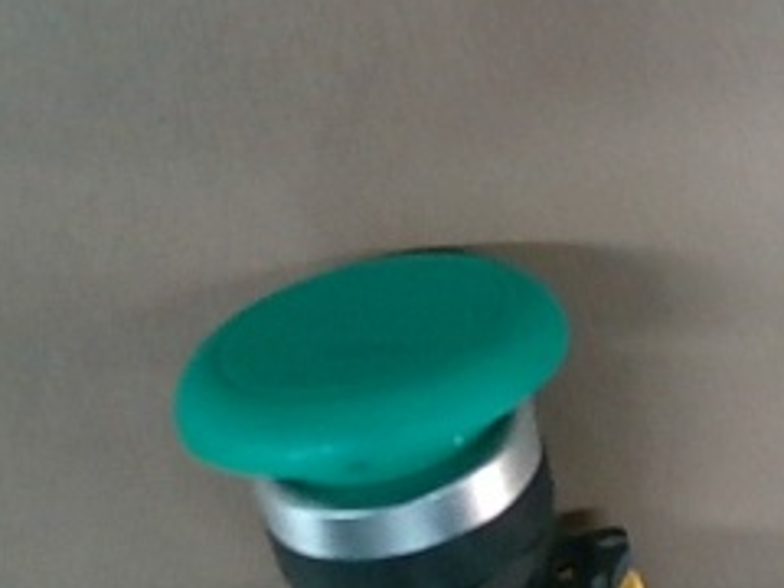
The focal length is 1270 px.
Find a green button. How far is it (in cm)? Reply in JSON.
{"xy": [354, 383], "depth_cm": 11.7}
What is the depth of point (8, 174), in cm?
13.7
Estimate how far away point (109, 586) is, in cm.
15.8
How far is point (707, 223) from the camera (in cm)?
13.9
